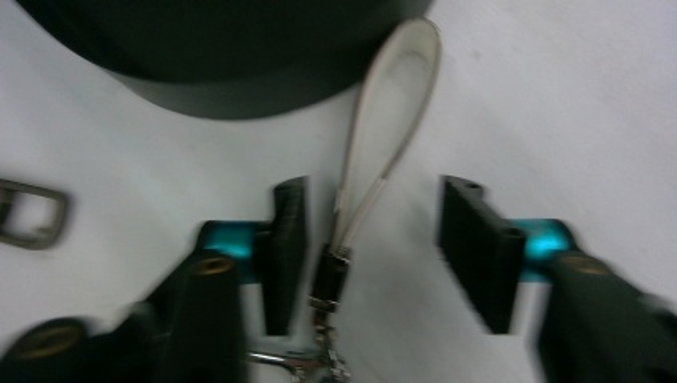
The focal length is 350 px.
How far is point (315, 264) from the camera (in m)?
0.109
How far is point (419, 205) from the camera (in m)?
0.113
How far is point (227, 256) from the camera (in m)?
0.068
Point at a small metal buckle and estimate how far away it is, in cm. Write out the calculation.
Pixel: (35, 241)
Opposite edges: (23, 246), (35, 186)
Size in pixels = sqrt((35 - 23)**2 + (246 - 186)**2) = 61 px
Physical size ~ 2.3 cm
Depth = focal length * physical size / size in pixels = 350 * 2.3 / 61 = 13.2 cm
